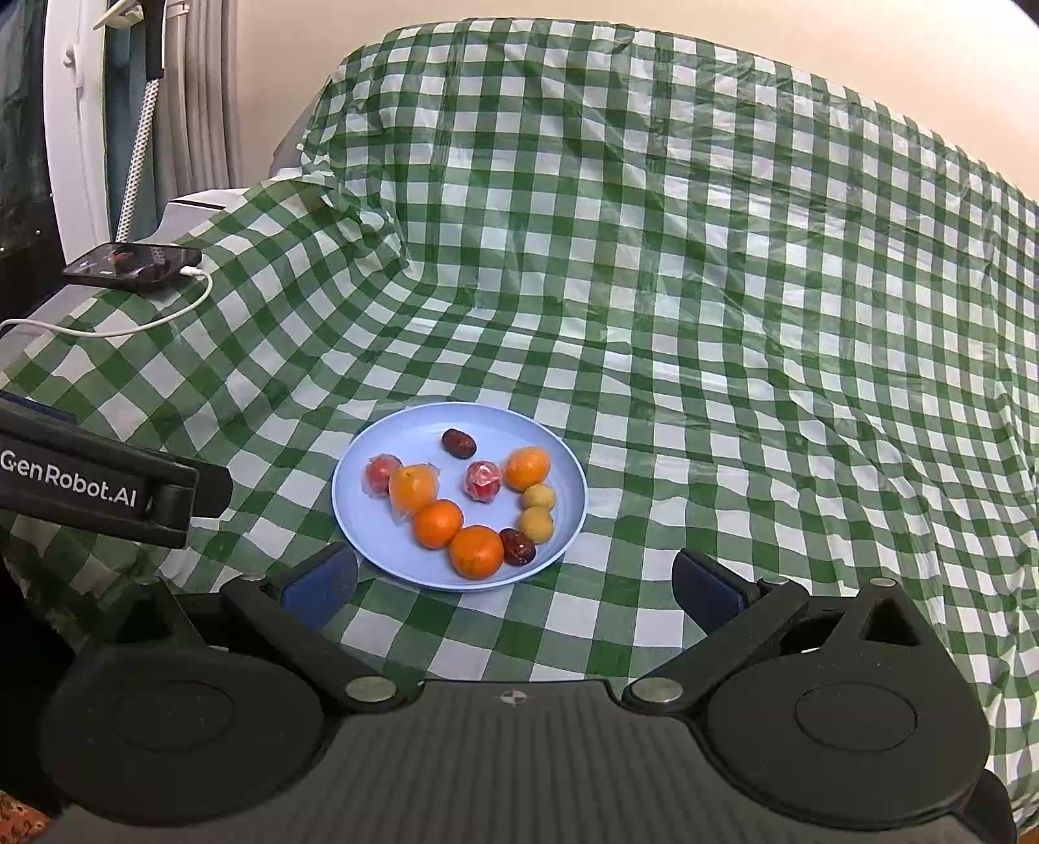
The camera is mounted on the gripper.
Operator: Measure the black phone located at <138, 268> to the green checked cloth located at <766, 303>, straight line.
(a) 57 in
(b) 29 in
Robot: b
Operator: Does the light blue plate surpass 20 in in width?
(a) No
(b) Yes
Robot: a
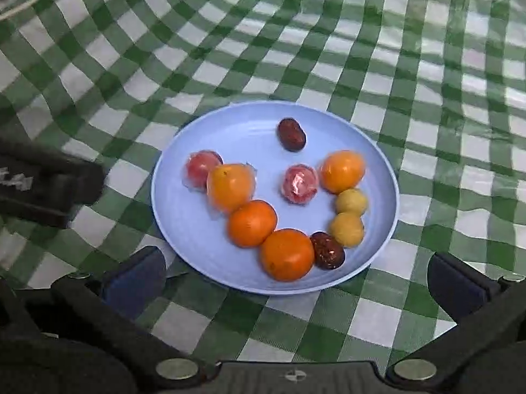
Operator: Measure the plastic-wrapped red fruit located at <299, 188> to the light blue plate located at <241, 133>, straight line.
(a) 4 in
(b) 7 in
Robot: a
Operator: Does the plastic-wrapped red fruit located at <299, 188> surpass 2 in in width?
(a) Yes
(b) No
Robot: b
